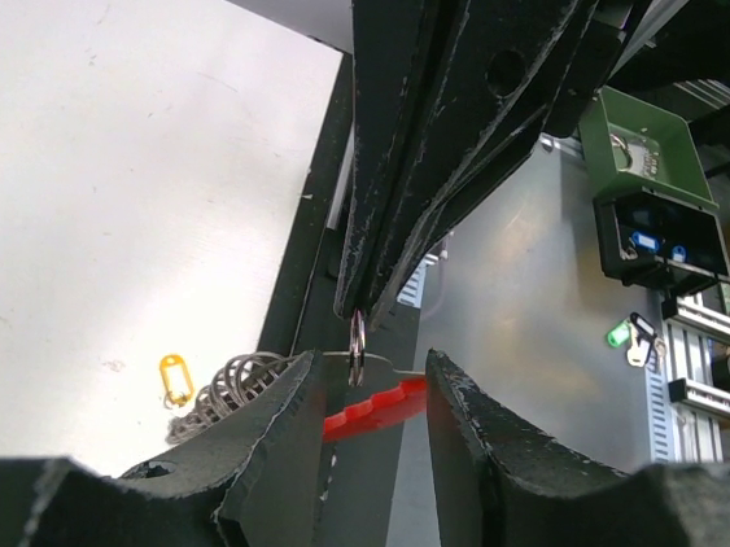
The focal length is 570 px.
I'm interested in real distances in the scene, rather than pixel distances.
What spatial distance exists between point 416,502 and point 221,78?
1.724 feet

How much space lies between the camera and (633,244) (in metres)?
0.807

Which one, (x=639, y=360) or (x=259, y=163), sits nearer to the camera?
(x=259, y=163)

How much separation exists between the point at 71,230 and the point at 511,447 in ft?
1.798

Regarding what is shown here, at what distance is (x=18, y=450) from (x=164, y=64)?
43.7cm

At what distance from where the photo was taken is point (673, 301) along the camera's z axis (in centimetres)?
78.0

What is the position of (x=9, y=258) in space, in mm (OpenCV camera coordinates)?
(-315, -13, 506)

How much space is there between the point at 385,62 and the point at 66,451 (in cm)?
45.6

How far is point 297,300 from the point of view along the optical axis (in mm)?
591

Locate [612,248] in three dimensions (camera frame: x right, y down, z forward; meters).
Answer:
(0.338, -0.034, 0.755)

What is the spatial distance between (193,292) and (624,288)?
1.898 ft

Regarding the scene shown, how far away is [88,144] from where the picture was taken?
0.581m

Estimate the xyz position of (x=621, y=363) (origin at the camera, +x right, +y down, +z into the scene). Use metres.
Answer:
(0.336, 0.118, 0.718)

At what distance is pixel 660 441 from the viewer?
2.252ft

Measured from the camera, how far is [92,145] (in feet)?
1.909

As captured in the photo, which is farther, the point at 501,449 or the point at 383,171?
the point at 383,171

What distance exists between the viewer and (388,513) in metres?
0.526

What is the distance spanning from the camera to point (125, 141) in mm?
598

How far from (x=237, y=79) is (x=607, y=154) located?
51.9 centimetres

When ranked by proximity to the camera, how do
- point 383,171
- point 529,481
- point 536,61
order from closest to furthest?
1. point 529,481
2. point 536,61
3. point 383,171

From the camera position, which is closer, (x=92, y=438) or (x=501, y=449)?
(x=501, y=449)

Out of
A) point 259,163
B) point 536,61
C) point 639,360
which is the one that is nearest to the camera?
point 536,61

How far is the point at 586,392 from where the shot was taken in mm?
678
